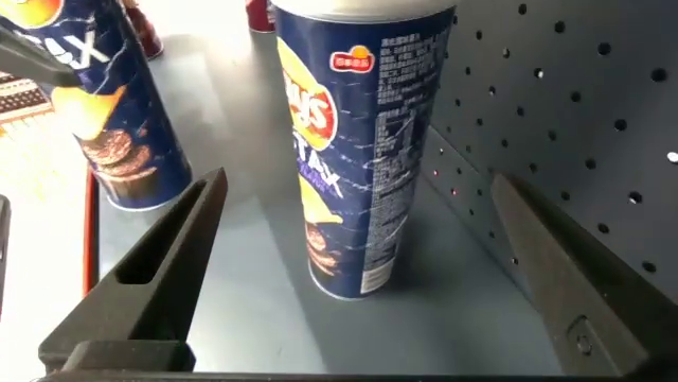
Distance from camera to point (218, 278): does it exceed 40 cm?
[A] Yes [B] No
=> B
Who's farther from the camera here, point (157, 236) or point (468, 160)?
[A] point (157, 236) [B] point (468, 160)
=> B
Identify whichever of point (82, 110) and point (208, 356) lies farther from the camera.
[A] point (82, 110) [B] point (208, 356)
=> B
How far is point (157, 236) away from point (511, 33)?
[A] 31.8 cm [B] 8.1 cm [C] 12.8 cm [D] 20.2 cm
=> D
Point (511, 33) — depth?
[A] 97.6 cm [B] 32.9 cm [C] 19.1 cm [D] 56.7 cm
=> C
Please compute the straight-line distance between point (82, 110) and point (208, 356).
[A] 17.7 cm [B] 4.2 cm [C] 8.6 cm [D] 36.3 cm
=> A
